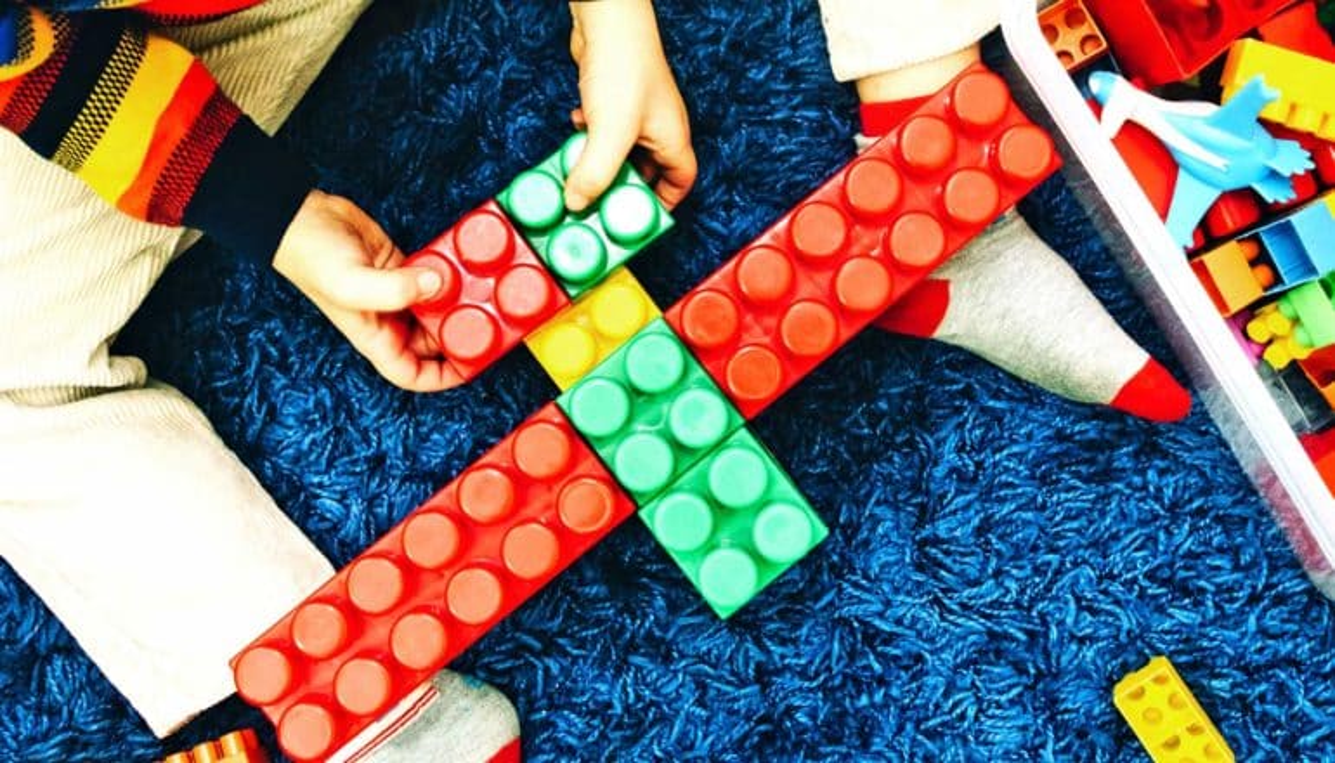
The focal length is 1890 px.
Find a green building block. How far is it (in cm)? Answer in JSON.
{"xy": [734, 522], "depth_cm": 86.7}
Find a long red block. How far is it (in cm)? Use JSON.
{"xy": [862, 238], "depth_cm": 86.6}
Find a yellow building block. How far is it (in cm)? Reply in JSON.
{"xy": [592, 328], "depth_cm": 88.2}
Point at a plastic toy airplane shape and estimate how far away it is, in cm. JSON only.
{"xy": [1207, 144], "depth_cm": 88.4}
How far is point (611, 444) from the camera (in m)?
0.86
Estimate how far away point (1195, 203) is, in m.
0.90
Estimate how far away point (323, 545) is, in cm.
97.5
